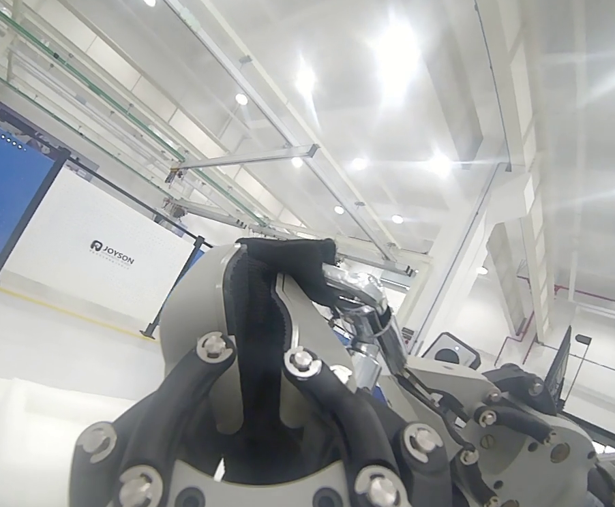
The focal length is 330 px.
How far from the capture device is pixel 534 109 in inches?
165.37

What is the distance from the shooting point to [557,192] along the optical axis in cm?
504.7

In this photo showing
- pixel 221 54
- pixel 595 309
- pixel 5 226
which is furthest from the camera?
pixel 595 309

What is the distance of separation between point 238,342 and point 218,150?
23.999ft

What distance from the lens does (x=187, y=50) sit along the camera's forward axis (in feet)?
15.45

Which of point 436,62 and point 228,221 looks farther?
point 228,221

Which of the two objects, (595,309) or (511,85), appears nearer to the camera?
(511,85)

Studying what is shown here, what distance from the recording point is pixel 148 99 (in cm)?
604.3

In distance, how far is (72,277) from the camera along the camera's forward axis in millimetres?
2575

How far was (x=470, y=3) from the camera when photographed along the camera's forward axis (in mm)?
3385

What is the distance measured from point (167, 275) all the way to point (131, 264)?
0.37m

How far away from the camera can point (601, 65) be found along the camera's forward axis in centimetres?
347.4

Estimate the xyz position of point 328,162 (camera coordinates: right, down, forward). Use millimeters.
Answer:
(313, -1407, 5264)

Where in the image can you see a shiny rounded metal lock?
[354, 295]

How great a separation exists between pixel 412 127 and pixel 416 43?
111.8 centimetres

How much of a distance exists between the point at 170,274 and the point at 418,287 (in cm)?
387.3

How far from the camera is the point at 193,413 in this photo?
77mm

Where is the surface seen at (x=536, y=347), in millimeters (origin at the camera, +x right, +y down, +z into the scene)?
(5093, 2085, 7587)
